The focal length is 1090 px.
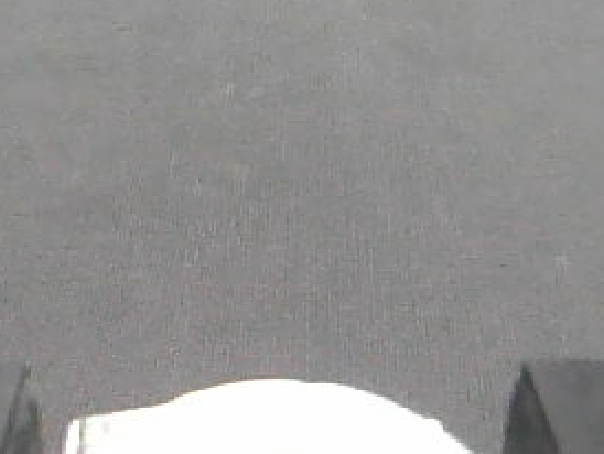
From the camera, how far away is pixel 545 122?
0.601m

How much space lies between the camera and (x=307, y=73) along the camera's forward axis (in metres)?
0.625

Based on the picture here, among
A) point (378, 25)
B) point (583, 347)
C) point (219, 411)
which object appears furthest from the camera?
point (378, 25)

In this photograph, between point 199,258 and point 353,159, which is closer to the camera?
point 199,258

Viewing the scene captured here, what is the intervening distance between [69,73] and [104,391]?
9.19 inches

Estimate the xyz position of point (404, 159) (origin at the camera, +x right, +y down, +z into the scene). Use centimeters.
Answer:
(5.3, -3.5, 56.7)

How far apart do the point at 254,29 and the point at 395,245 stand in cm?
20.5

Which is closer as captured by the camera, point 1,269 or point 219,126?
point 1,269

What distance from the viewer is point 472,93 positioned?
2.032 ft

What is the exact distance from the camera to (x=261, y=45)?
644 mm

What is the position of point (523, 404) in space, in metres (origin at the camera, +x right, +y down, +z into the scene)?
(0.021, 0.017, 0.108)

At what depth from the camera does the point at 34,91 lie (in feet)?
1.944

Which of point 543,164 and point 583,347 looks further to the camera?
point 543,164

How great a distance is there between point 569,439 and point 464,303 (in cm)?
39.6

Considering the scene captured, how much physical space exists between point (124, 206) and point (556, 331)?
0.208 m

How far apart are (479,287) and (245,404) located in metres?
0.408

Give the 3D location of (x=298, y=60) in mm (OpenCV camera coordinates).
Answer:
(-2, -98, 634)

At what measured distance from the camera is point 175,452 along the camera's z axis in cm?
9.5

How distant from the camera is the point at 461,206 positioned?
542mm

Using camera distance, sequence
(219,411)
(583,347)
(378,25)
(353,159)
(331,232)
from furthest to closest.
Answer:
(378,25)
(353,159)
(331,232)
(583,347)
(219,411)

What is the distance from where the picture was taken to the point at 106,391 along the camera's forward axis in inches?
17.26

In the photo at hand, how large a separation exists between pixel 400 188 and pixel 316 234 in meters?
0.058

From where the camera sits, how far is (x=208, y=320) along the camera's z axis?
18.58 inches
